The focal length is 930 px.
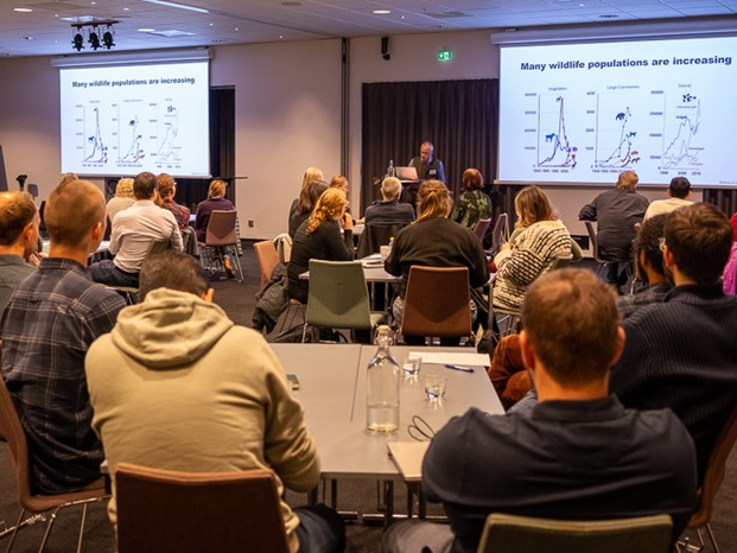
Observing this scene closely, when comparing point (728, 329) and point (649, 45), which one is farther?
point (649, 45)

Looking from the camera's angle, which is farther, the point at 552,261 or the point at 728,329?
the point at 552,261

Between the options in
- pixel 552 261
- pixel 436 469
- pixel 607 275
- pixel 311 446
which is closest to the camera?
pixel 436 469

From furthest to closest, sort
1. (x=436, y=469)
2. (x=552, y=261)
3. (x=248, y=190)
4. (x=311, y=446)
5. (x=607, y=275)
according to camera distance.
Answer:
(x=248, y=190) > (x=607, y=275) > (x=552, y=261) > (x=311, y=446) > (x=436, y=469)

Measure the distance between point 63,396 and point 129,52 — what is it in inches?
538

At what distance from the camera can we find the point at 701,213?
8.65 feet

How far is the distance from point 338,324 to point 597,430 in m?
4.04

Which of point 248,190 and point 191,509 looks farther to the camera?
point 248,190

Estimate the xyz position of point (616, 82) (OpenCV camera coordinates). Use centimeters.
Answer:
(321, -251, 1206)

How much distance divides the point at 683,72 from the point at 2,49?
11.0 meters

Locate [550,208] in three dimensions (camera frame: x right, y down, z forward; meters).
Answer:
(1.17, -0.44, 6.02)

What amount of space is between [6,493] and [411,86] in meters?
10.2

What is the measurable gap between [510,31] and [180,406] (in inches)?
450

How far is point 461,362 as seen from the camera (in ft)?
11.2

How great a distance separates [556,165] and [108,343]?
11.0 meters

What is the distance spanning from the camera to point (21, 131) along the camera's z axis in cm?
1734

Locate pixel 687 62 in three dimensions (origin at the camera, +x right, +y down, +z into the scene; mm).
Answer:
(3978, -2669, 11619)

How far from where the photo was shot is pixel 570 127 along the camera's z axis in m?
12.4

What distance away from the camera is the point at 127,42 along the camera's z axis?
14.4 m

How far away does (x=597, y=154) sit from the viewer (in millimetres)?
12283

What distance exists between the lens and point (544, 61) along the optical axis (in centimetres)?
1247

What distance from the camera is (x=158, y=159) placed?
1545cm

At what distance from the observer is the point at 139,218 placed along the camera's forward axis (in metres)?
7.12
